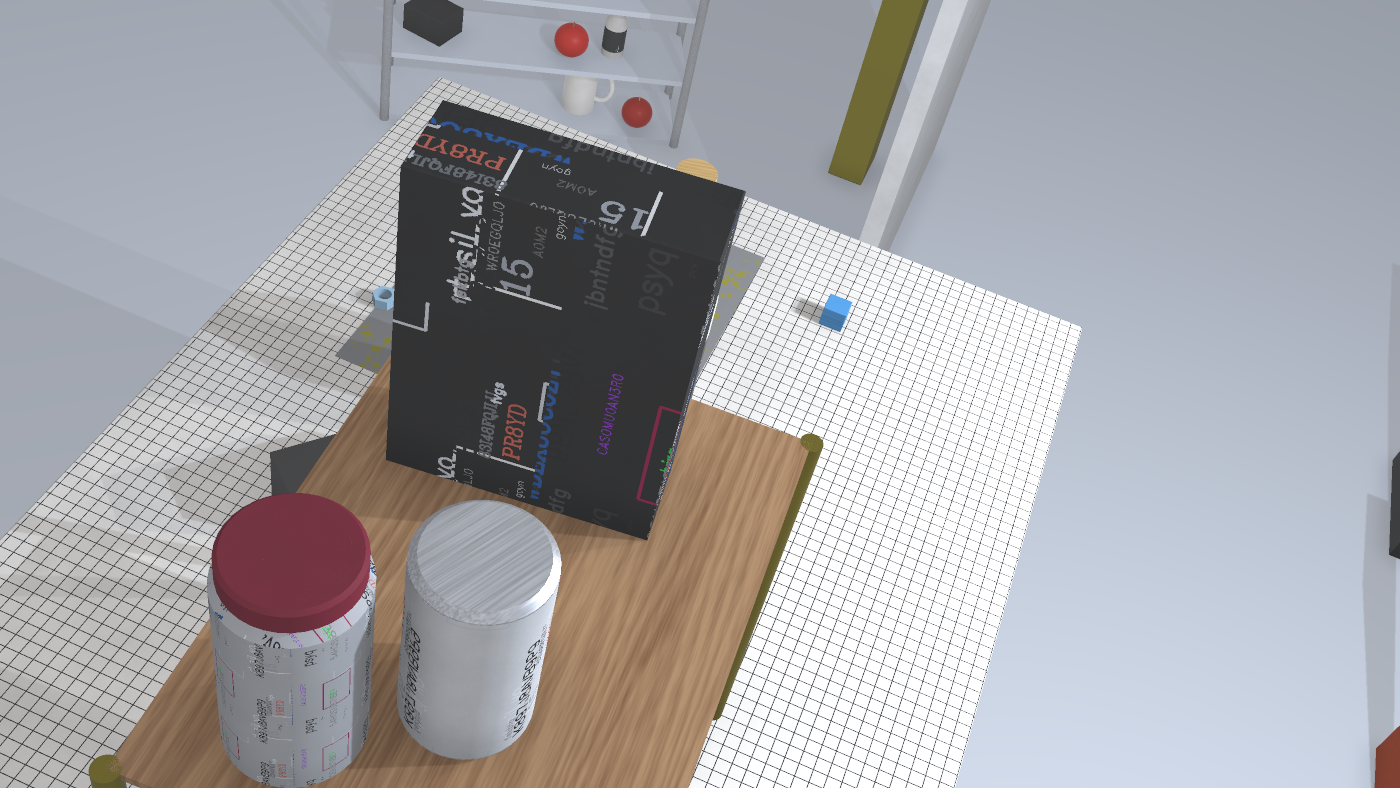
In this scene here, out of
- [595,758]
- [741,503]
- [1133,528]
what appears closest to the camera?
[595,758]

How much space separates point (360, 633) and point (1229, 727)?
6.607ft

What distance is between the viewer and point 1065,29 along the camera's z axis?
367.9 cm

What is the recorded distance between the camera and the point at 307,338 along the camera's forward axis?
1.281 m

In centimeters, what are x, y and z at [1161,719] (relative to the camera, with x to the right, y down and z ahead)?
(72.1, 50.8, 230.9)

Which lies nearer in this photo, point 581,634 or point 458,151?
point 458,151

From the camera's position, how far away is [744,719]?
3.627 feet

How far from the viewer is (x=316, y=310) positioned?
130.6cm

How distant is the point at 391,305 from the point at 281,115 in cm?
173.1

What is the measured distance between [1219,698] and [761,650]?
4.811 ft

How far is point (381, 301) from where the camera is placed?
1.313m

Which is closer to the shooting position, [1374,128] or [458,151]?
[458,151]

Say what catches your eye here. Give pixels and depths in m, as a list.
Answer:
- jar [292, 637]: 0.587 m
- cube [835, 312]: 1.399 m

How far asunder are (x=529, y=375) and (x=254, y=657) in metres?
0.208

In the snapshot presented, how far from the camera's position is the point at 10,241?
2.538 metres

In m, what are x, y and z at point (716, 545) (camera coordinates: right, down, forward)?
(0.009, 0.084, 0.816)

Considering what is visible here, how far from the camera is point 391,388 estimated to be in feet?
2.526

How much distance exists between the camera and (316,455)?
1.130m
